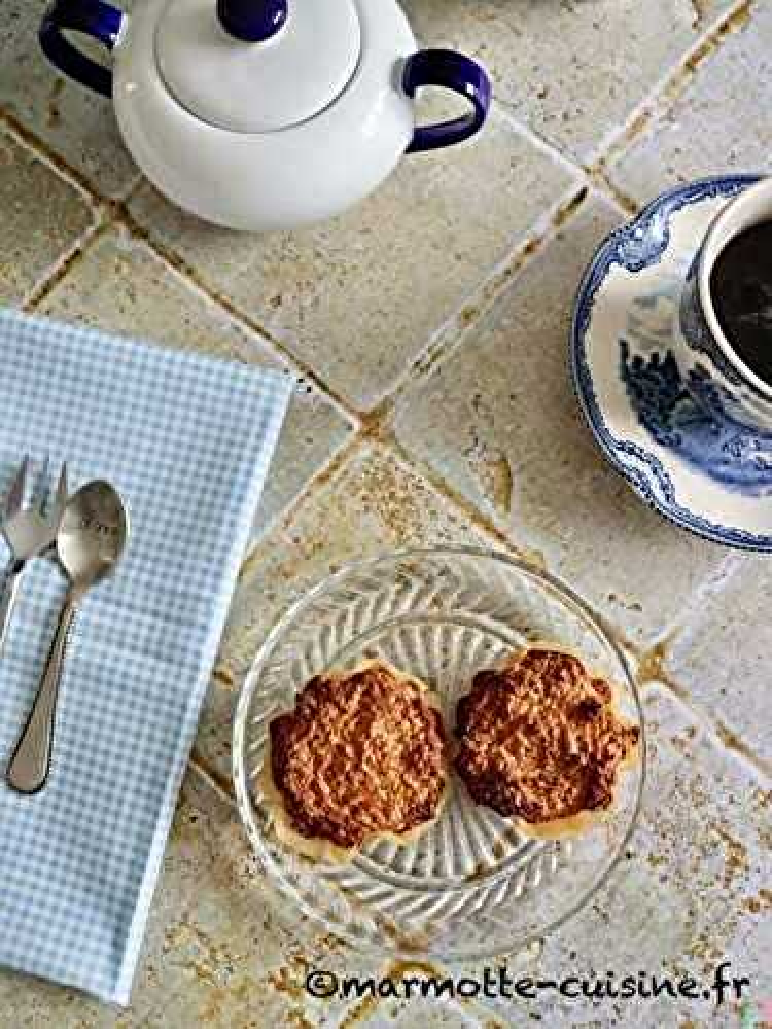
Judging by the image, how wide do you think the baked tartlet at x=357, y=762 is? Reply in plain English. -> To grasp the baked tartlet at x=357, y=762, the gripper must open about 7.5 cm.
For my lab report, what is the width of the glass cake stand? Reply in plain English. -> The glass cake stand measures 17.4 cm across.
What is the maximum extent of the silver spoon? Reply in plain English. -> At full length, the silver spoon measures close to 13.8 cm.
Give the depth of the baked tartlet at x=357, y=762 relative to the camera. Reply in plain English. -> The range from the camera to the baked tartlet at x=357, y=762 is 96.5 cm.
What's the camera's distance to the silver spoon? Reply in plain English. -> The silver spoon sits 100.2 cm from the camera.
